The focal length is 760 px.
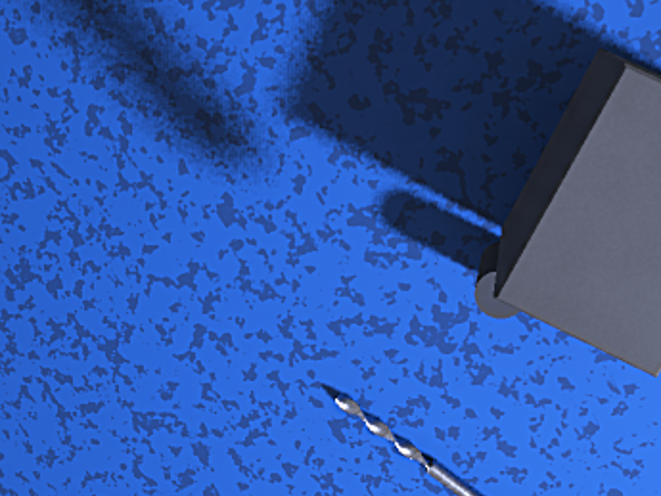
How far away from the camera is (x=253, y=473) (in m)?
0.298

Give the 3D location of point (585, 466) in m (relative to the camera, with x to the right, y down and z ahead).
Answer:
(0.089, 0.076, 0.263)

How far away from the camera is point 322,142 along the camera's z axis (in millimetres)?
251

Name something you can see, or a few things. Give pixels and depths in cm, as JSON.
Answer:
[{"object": "cap", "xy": [487, 286], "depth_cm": 22.0}, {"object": "box", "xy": [638, 211], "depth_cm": 17.1}]

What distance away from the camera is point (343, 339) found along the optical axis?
0.271 meters

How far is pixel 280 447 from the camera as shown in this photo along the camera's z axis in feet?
0.955

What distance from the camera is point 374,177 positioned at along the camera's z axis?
250 millimetres

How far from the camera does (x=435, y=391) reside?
0.879ft

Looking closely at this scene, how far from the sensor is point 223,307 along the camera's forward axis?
0.279m

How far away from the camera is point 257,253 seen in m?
0.269

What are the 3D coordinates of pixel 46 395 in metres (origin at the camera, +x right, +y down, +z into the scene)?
(-0.115, 0.060, 0.311)
